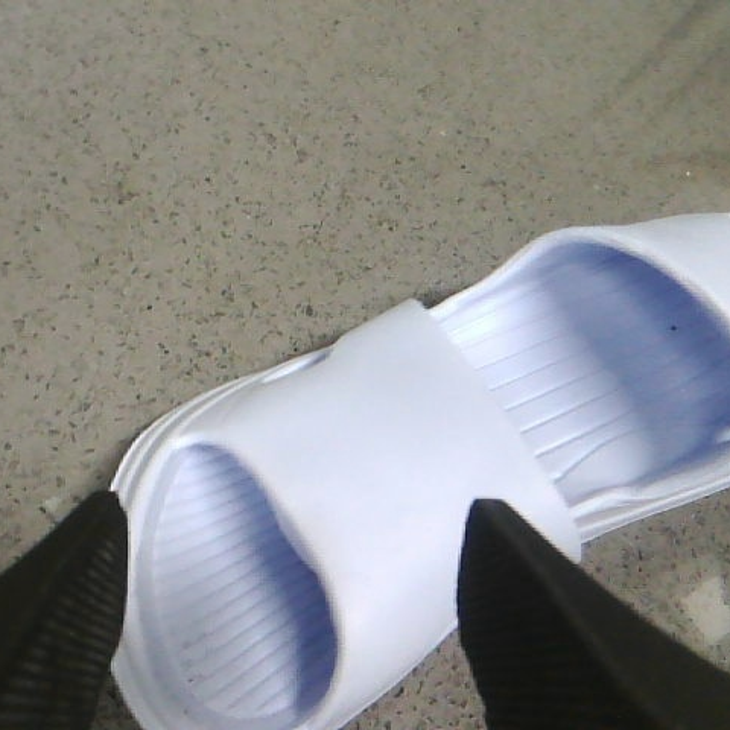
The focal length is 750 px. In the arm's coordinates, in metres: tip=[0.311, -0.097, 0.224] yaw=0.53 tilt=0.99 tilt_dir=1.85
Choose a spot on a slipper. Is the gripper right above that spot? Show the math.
Slipper: pixel (599, 379)
Spot straight below the gripper: (162, 652)
Gap right in the picture ≈ 0.138 m
Gap up in the picture ≈ 0.097 m
Picture right, in the arm's axes = (cos(yaw), sin(yaw)) = (cos(0.53), sin(0.53)) = (0.863, 0.506)
Picture up, in the arm's axes = (-sin(yaw), cos(yaw)) = (-0.506, 0.863)
Move = gap right × picture right + gap up × picture up = 0.138 × (0.863, 0.506) + 0.097 × (-0.506, 0.863) = (0.070, 0.154) m
Target = tip + move = (0.311, -0.097) + (0.070, 0.154) = (0.381, 0.057) m
Distance to move = √(0.070² + 0.154²) = 0.169 m
Lined up (within 0.02 m)? 0.169 ≥ 0.02, so no
